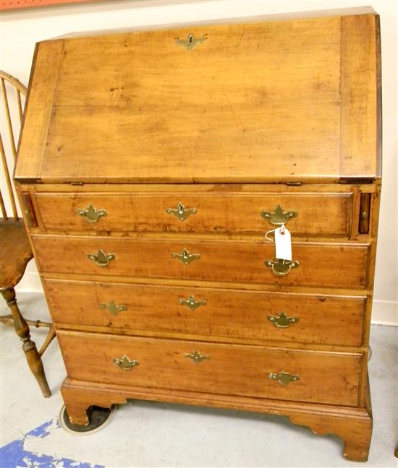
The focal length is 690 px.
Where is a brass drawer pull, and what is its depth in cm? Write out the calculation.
Location: (278, 216)
Endpoints: (262, 216), (297, 215)
Span in the image = √((297 − 262)² + (216 − 215)²) = 35 px
Actual span ≈ 8.5 cm
Depth = focal length × actual span ÷ span in the image = 690 × 8.5 ÷ 35 = 167.6 cm
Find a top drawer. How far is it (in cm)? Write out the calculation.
Location: (199, 212)
Endpoints: (40, 210), (351, 212)
Span in the image = √((351 − 40)² + (212 − 210)²) = 311 px
Actual span ≈ 78.2 cm
Depth = focal length × actual span ÷ span in the image = 690 × 78.2 ÷ 311 = 173.5 cm
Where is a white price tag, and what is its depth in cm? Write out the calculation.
Location: (283, 243)
Endpoints: (281, 225), (284, 259)
Span in the image = √((284 − 281)² + (259 − 225)²) = 34 px
Actual span ≈ 8.3 cm
Depth = focal length × actual span ÷ span in the image = 690 × 8.3 ÷ 34 = 168.4 cm
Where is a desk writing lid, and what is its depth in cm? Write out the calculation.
Location: (206, 104)
Endpoints: (27, 118), (377, 89)
Span in the image = √((377 − 27)² + (118 − 89)²) = 351 px
Actual span ≈ 89.1 cm
Depth = focal length × actual span ÷ span in the image = 690 × 89.1 ÷ 351 = 175.2 cm
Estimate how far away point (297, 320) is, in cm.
183.3
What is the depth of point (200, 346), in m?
1.959
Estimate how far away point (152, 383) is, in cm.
207.5
